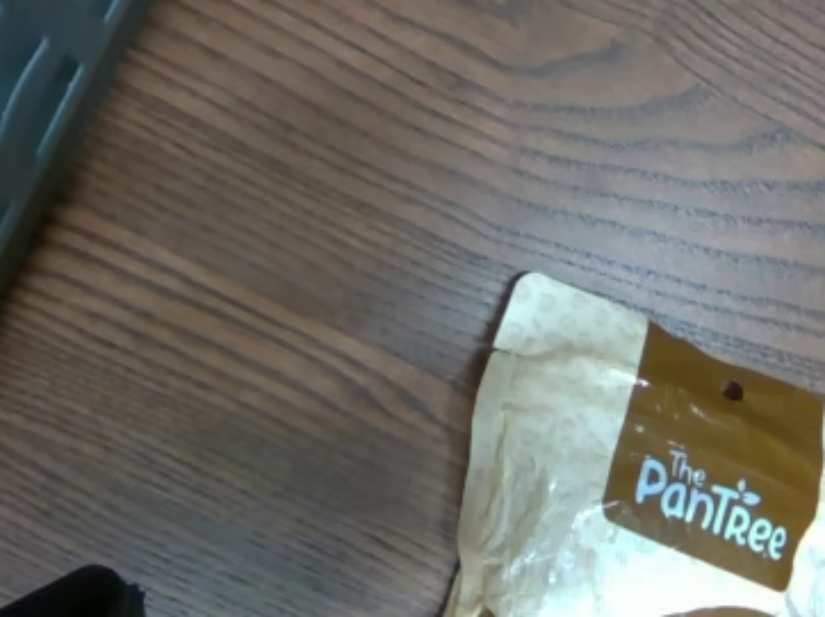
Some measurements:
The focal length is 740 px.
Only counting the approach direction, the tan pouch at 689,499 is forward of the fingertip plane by 104 mm.
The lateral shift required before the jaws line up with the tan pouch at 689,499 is 60 mm right.
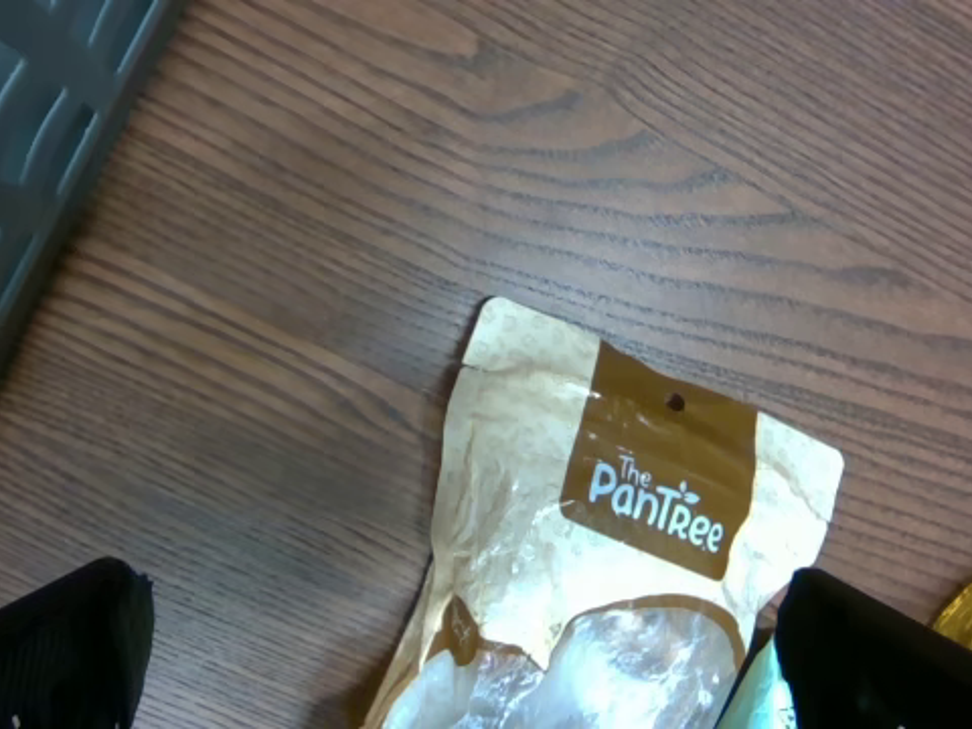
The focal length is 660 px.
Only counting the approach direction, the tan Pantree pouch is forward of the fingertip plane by 103 mm.
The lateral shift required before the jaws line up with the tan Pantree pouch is 60 mm right.
